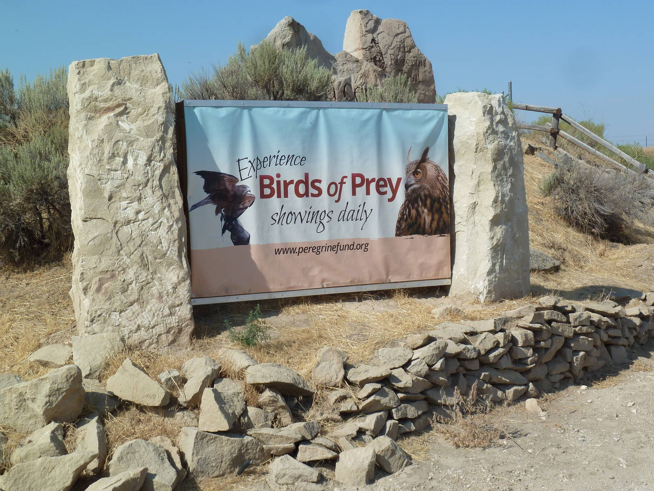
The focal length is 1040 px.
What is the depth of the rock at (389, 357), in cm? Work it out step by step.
Opposite edges: (371, 359), (412, 356)
Actual span ≈ 26.5 cm
Span in pixels = sqrt((412 - 371)^2 + (359 - 356)^2) = 41 px
Distance from the camera = focal length * actual span / span in pixels = 1040 * 26.5 / 41 = 672.2 cm
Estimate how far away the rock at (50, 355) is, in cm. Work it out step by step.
Opposite edges: (29, 355), (71, 355)
Actual span ≈ 29.6 cm
Span in pixels = 71 - 29 = 42 px
Distance from the camera = focal length * actual span / span in pixels = 1040 * 29.6 / 42 = 733.0 cm
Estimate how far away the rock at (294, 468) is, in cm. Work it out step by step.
Opposite edges: (269, 474), (319, 472)
Actual span ≈ 26.0 cm
Span in pixels = sqrt((319 - 269)^2 + (474 - 472)^2) = 50 px
Distance from the camera = focal length * actual span / span in pixels = 1040 * 26.0 / 50 = 540.8 cm
